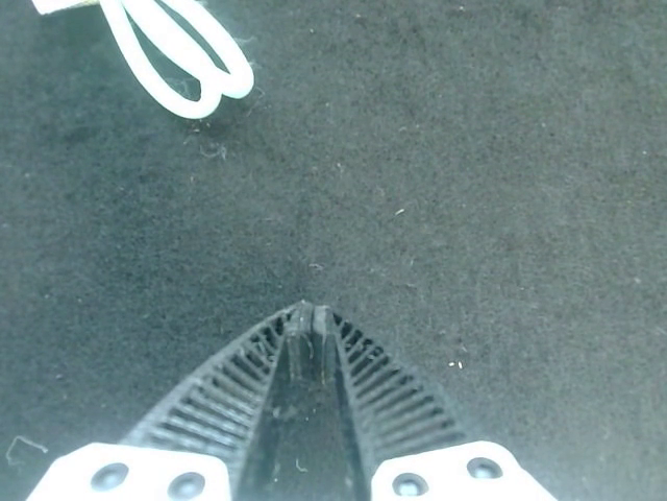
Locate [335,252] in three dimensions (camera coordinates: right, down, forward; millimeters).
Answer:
(2, 2, 146)

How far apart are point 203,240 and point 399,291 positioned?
6.2 cm

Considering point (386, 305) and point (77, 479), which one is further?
point (386, 305)

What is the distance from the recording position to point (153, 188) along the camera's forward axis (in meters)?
0.149

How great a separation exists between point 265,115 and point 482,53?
0.073 metres

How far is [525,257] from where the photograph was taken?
146 mm

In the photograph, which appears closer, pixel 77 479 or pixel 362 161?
pixel 77 479

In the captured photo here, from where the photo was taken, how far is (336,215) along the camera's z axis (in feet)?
0.484

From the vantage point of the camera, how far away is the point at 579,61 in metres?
0.153

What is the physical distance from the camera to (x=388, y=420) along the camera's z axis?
93 millimetres

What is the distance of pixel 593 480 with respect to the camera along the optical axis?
0.452 feet

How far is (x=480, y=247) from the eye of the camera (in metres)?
0.146

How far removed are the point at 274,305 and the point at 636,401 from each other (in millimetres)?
110

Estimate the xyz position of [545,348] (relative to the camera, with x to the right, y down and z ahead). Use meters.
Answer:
(0.064, 0.031, 0.142)

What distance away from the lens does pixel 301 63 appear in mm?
153

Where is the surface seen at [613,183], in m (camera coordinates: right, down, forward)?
(0.088, -0.019, 0.147)

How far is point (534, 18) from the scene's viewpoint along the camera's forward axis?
0.511 ft

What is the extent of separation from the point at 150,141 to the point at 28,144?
40 mm

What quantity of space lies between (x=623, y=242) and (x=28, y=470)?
19.0 cm

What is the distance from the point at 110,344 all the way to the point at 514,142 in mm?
138
